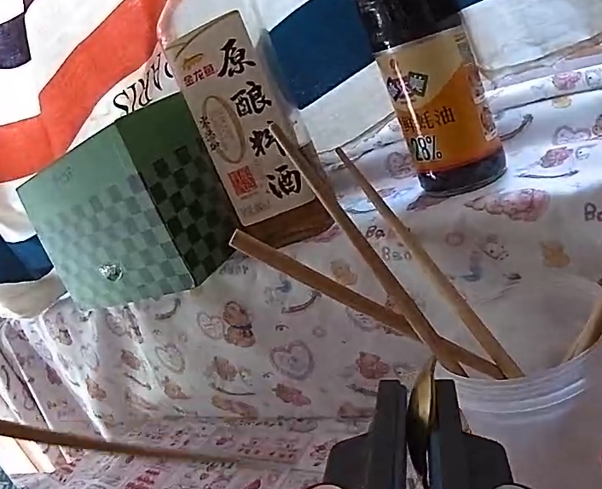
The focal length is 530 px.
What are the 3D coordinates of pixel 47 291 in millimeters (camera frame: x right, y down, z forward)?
(-305, 52, 569)

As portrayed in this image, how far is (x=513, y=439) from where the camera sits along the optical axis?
0.217m

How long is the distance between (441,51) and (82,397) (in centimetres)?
53.9

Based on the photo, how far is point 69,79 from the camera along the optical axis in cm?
45.2

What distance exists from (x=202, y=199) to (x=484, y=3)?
243 mm

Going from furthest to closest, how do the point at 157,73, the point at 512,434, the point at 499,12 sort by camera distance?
1. the point at 157,73
2. the point at 499,12
3. the point at 512,434

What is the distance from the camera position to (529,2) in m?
0.236

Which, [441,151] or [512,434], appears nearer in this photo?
[512,434]

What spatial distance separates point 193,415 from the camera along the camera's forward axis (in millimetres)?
488

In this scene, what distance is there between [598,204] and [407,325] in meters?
0.121

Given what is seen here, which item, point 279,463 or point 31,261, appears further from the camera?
point 31,261

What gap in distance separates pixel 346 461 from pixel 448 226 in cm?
22.1

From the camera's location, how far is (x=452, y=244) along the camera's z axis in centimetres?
29.3

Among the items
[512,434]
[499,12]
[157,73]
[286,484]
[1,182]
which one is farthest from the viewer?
[1,182]

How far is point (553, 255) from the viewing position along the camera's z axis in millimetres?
267

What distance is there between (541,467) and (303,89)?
0.297m

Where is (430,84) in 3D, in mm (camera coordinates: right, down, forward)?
(73, -95, 291)

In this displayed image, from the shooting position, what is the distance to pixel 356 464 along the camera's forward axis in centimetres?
9.0

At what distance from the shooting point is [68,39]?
427mm

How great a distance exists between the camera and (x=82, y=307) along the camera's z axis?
0.467 meters

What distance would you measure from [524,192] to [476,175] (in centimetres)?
4.4

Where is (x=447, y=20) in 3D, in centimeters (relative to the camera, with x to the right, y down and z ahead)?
(8.1, -13.4, 28.0)

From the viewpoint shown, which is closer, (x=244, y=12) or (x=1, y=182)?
(x=244, y=12)
